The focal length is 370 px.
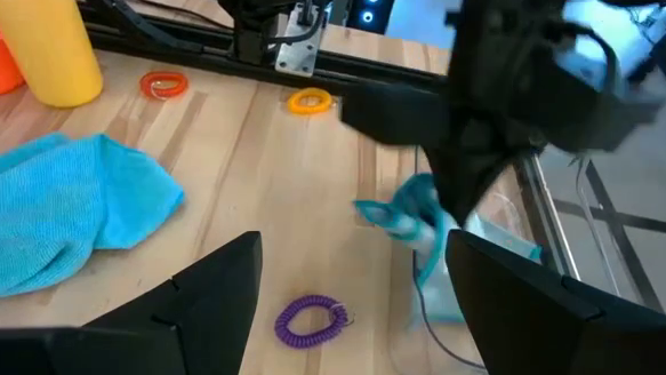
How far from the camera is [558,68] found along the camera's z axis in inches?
7.65

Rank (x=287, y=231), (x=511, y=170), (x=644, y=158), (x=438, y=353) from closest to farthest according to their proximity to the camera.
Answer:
(x=438, y=353) < (x=287, y=231) < (x=511, y=170) < (x=644, y=158)

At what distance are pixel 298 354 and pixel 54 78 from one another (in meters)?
0.37

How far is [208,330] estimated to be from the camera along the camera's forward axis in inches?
2.71

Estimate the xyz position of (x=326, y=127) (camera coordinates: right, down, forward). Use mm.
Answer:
(-9, -75, 468)

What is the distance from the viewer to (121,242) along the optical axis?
0.31 metres

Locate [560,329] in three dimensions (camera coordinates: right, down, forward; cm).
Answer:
(3.9, 2.4, 6.4)

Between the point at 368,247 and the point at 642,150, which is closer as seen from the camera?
the point at 368,247

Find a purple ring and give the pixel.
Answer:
(312, 317)

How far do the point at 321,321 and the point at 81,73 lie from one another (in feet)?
1.19

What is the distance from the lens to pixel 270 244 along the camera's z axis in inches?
13.91

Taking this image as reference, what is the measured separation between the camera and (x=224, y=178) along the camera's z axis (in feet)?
1.28

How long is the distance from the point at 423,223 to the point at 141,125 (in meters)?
0.33

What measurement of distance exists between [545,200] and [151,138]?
45.3cm

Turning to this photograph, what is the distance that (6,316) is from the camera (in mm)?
275

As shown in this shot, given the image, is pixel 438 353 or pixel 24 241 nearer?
pixel 24 241

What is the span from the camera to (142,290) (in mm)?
305

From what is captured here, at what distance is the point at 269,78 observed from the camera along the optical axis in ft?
1.63
